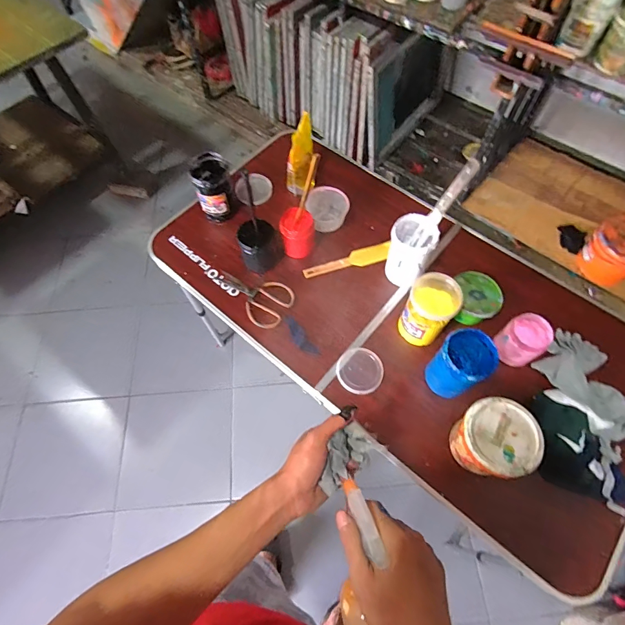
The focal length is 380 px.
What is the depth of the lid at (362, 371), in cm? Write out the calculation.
Opposite edges: (335, 371), (384, 371)
Physical size ≈ 10.6 cm
Apparent size = 384 − 335 = 49 px
Distance = focal length × physical size / apparent size = 380 × 10.6 / 49 = 82.2 cm
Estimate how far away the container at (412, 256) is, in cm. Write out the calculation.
Opposite edges: (427, 216), (387, 278)
Physical size ≈ 17.1 cm
Apparent size = √((427 − 387)² + (278 − 216)²) = 74 px
Distance = focal length × physical size / apparent size = 380 × 17.1 / 74 = 87.8 cm
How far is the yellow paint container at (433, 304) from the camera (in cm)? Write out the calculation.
Opposite edges: (446, 274), (414, 346)
Physical size ≈ 16.7 cm
Apparent size = √((446 − 414)² + (346 − 274)²) = 79 px
Distance = focal length × physical size / apparent size = 380 × 16.7 / 79 = 80.3 cm
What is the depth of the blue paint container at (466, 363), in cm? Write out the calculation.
Opposite edges: (425, 382), (492, 341)
Physical size ≈ 15.8 cm
Apparent size = √((492 − 425)² + (382 − 341)²) = 79 px
Distance = focal length × physical size / apparent size = 380 × 15.8 / 79 = 76.0 cm
